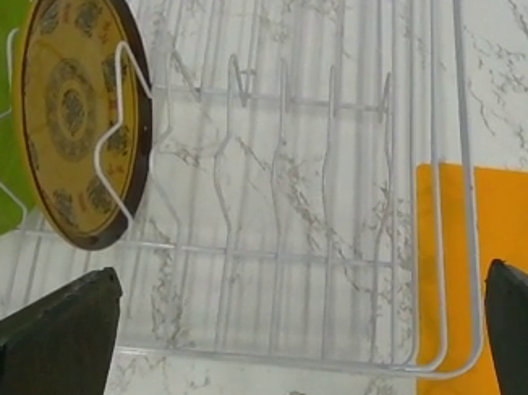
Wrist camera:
If an object at the centre and the yellow patterned plate seen at (65, 93) were listed from left to right, would the yellow patterned plate seen at (65, 93) be listed after or before the centre object?
=> Before.
Suppose a robot must pull the yellow patterned plate seen at (65, 93), not push it, so it lines up with the image centre. Which side of the yellow patterned plate seen at (65, 93) should the gripper hold, left or right?
=> Right.
